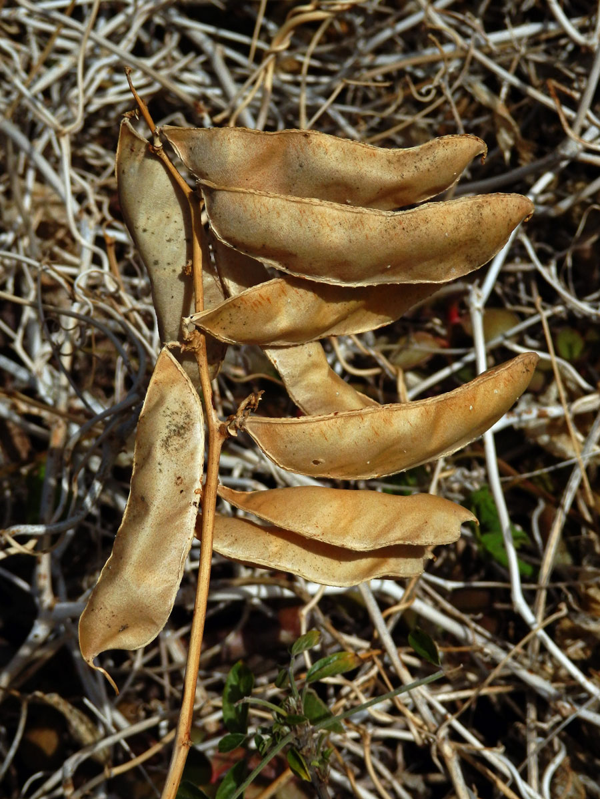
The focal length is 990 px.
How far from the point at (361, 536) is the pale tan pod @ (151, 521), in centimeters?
5 cm
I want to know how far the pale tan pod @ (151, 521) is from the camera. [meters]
0.21 m
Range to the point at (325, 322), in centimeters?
23 cm
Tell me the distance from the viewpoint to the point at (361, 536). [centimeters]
22 cm
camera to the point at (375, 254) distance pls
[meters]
0.22 m
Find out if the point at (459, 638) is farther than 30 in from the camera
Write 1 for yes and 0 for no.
0
